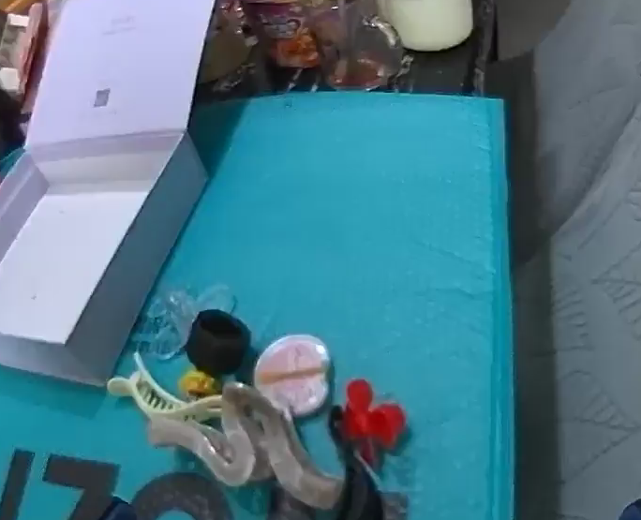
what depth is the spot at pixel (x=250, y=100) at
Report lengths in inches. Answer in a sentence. Measured from the camera, the spot at pixel (x=250, y=100) is 23.1 inches away.
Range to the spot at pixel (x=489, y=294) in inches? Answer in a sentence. The spot at pixel (x=489, y=294) sits 14.9 inches from the camera.
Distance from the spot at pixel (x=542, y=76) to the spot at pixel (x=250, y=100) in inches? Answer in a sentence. A string stretched from the spot at pixel (x=250, y=100) to the spot at pixel (x=542, y=76) would measure 20.6 inches.
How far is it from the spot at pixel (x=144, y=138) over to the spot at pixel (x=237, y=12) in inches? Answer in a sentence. The straight-line distance between the spot at pixel (x=144, y=138) and the spot at pixel (x=237, y=12) is 10.4 inches.
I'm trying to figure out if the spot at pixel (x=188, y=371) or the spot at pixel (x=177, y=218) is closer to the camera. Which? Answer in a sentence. Of the spot at pixel (x=188, y=371) and the spot at pixel (x=177, y=218), the camera is closer to the spot at pixel (x=188, y=371).
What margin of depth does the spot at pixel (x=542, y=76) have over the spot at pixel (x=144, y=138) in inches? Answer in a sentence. The depth offset of the spot at pixel (x=542, y=76) relative to the spot at pixel (x=144, y=138) is 13.4 inches.
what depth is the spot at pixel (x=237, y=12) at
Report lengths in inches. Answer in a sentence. The depth at the spot at pixel (x=237, y=12) is 26.8 inches.
